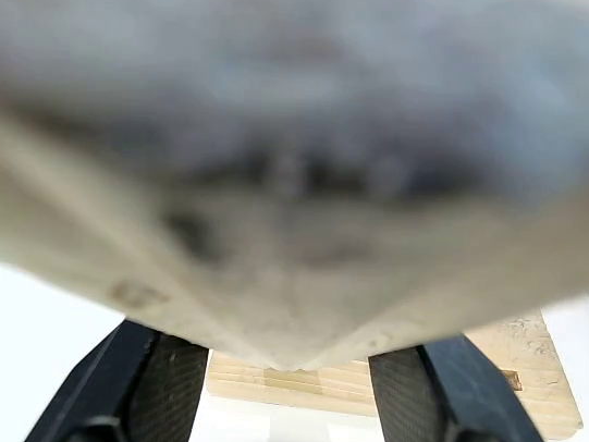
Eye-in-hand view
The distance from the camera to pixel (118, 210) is 0.040 meters.
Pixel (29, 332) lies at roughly 0.262 meters from the camera.
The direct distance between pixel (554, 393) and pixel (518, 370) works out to 0.024 meters.
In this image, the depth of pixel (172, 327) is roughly 0.060 meters.
